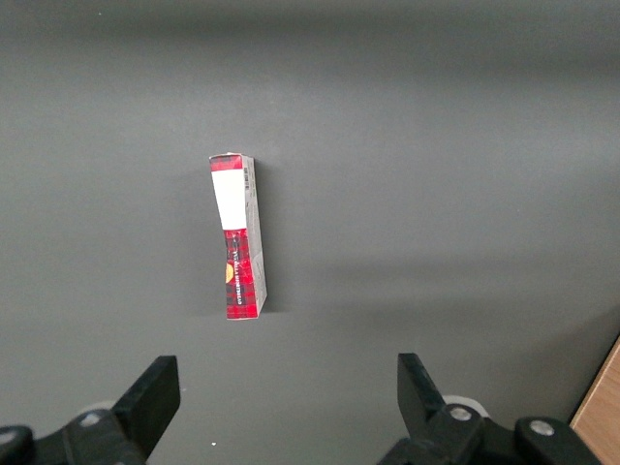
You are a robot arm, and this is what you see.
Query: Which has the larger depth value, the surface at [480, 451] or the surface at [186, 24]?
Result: The surface at [186, 24].
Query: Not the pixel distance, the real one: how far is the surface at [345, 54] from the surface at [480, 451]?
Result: 0.494 m.
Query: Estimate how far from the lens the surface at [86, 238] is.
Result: 0.537 m.
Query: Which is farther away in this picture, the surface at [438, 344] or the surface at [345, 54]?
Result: The surface at [438, 344].
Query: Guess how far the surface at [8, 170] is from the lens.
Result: 0.514 m.
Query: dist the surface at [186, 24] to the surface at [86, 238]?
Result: 0.326 m.
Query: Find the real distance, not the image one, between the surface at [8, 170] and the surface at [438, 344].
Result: 0.666 m.
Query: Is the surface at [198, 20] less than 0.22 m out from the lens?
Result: No.
